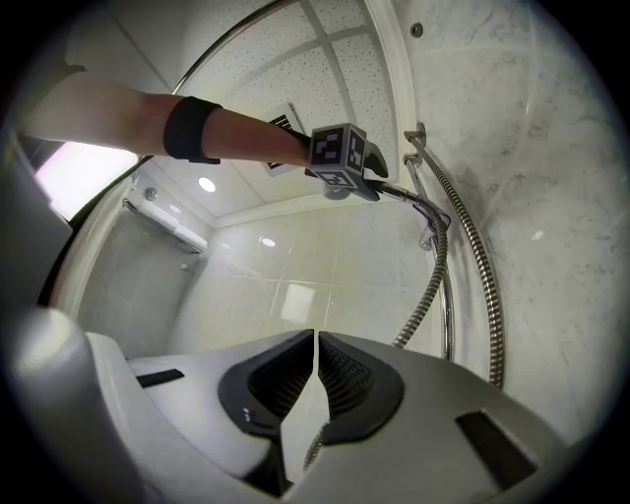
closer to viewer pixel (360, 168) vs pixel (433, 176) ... pixel (360, 168)
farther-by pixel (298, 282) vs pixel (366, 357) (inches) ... 20.7
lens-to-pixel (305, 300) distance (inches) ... 21.3
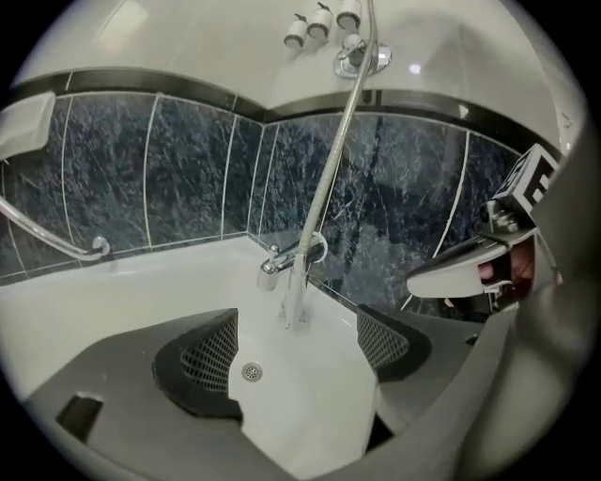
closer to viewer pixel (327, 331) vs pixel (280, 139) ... pixel (327, 331)
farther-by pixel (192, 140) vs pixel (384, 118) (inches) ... 3.4
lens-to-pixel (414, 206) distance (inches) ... 7.8
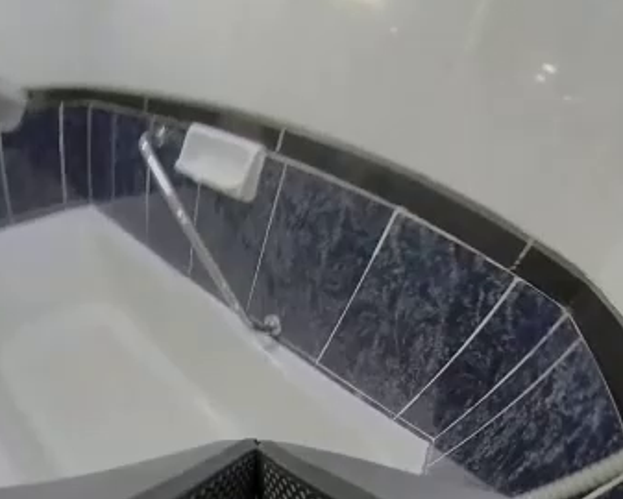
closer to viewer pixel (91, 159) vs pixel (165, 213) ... pixel (165, 213)
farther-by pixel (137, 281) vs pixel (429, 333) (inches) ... 9.4
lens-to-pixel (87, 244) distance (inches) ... 31.9
